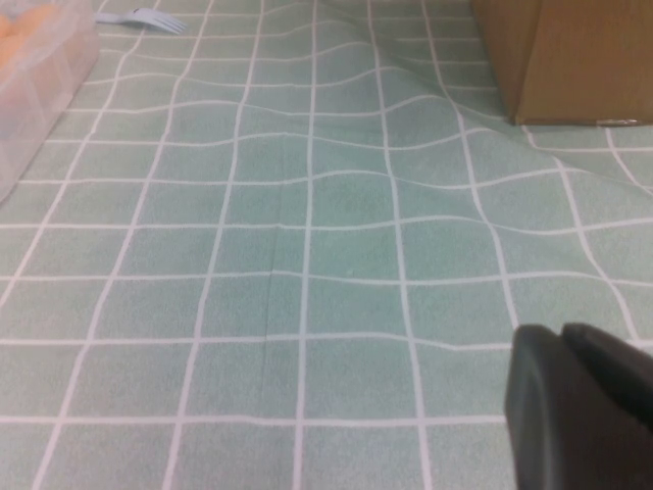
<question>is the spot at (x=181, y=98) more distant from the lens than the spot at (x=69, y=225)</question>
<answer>yes</answer>
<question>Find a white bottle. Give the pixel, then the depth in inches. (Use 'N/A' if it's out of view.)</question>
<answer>N/A</answer>
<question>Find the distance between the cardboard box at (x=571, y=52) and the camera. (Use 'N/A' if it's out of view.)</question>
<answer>The distance from the camera to the cardboard box at (x=571, y=52) is 12.2 in.</answer>
